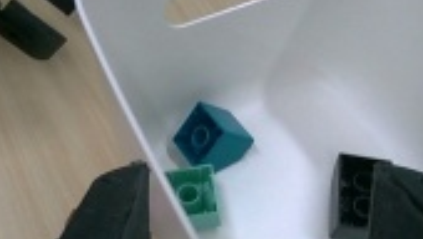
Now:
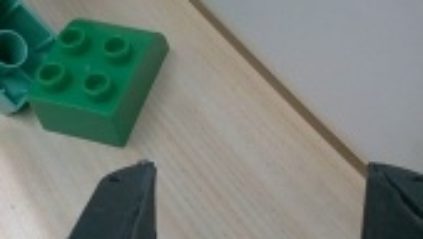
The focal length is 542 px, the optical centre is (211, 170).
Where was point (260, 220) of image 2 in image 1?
out of view
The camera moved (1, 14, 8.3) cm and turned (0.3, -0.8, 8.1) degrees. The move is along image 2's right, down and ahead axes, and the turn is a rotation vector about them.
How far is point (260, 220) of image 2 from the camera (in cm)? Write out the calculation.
In image 1: out of view, so can't triangulate
Depth by eye ≈ 16.9 cm
